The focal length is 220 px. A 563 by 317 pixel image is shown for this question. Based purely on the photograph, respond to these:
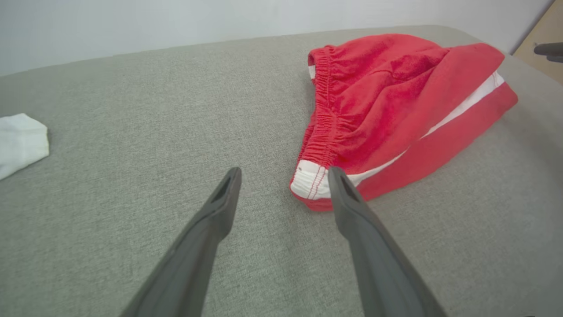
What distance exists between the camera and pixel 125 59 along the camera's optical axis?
30.3 cm

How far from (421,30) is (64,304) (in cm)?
68.2

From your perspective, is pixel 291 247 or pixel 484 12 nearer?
pixel 291 247

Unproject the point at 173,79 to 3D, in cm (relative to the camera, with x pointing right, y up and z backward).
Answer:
(-13.4, 10.9, -26.1)

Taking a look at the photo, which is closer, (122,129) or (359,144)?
(359,144)

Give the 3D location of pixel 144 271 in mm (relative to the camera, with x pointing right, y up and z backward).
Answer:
(-91, -69, -138)

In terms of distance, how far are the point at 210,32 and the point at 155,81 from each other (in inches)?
12.17

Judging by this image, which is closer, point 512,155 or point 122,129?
point 122,129

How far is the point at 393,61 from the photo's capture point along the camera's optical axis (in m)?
0.231

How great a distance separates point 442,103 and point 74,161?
0.346 m

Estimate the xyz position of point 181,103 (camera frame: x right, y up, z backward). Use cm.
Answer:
(-10.9, 7.0, -23.1)

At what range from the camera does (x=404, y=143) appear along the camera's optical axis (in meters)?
0.178

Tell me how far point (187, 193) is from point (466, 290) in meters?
0.223

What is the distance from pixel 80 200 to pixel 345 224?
196 millimetres

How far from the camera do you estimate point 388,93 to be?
0.655ft

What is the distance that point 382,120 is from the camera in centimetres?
18.5

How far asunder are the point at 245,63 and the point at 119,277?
276mm

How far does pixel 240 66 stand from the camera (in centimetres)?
29.0

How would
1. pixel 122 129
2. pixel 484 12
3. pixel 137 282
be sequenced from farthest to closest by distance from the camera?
pixel 484 12 > pixel 122 129 > pixel 137 282

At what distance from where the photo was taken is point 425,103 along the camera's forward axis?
19.9 centimetres

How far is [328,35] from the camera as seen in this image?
0.394 m

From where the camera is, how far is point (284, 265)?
14.9 cm

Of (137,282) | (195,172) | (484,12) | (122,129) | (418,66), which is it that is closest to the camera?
(137,282)
